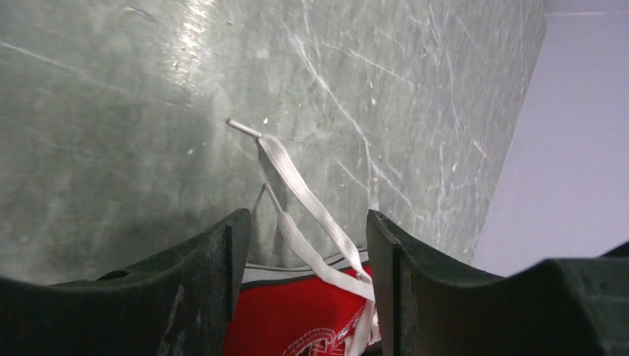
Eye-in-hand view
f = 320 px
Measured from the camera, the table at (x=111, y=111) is 12.0 cm away.
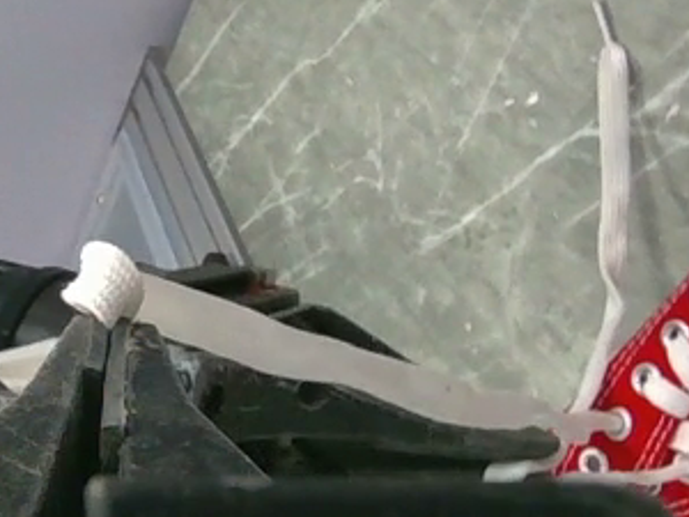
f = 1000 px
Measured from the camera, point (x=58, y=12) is 68.3 cm away.
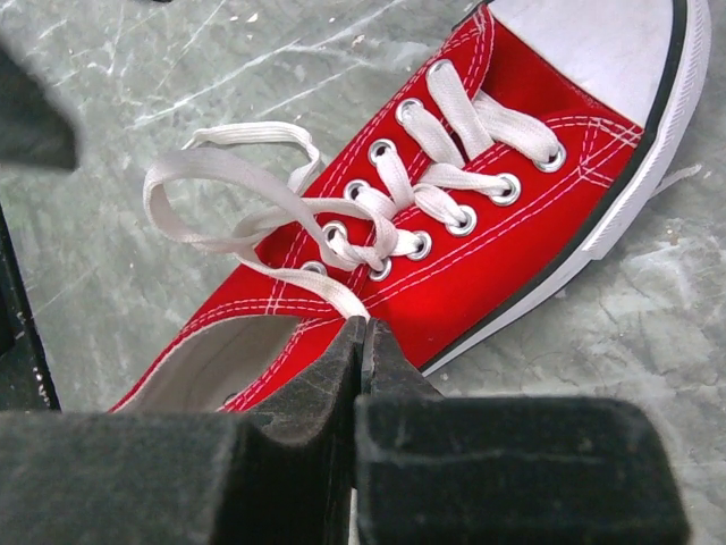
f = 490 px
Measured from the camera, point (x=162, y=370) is 17.1 cm away.
